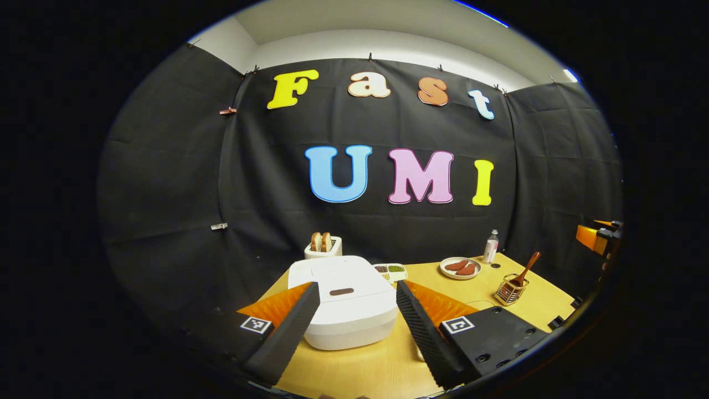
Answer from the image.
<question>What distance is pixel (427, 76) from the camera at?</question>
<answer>About 73.2 centimeters</answer>
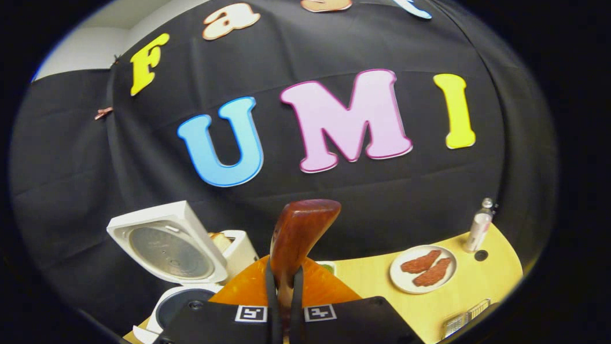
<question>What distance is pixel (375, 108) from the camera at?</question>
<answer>About 51.7 centimeters</answer>
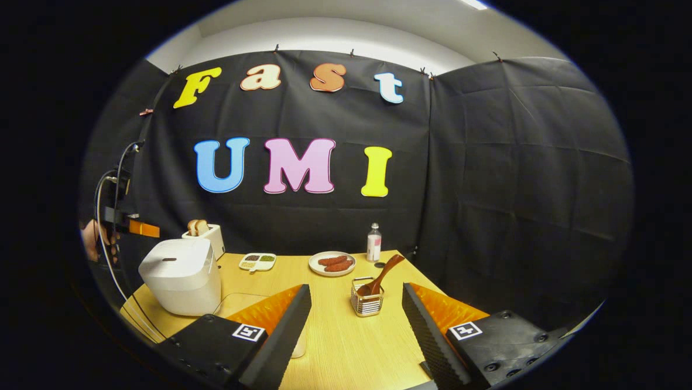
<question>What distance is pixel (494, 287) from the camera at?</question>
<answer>About 60.0 centimeters</answer>
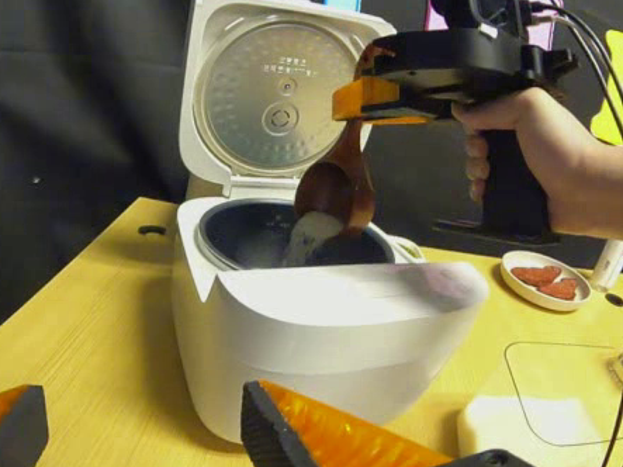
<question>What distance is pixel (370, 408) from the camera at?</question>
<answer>About 35.6 centimeters</answer>
